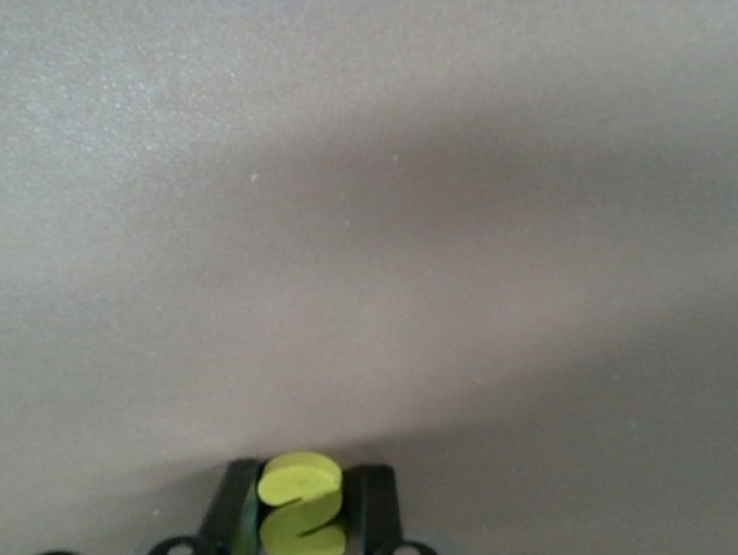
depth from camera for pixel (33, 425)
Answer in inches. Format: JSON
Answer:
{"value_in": 6}
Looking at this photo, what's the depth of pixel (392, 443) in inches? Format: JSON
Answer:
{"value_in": 6}
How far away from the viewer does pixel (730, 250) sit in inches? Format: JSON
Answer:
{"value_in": 6}
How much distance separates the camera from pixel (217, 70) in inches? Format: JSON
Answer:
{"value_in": 6}
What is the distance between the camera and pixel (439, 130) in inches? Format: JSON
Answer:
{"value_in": 6}
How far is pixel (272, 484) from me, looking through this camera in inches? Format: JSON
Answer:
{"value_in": 6}
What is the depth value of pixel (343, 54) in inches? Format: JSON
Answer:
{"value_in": 5}
